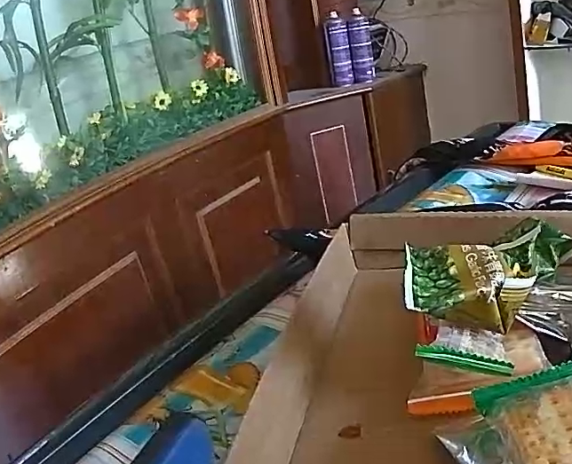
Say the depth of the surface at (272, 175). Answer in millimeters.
1439 millimeters
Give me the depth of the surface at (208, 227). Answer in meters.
1.262 meters
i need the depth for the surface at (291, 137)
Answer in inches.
57.7 inches
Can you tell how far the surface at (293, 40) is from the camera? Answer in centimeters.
161.7 centimeters
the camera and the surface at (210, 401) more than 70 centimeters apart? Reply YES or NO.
NO
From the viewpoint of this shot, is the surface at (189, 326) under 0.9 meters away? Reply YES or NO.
YES
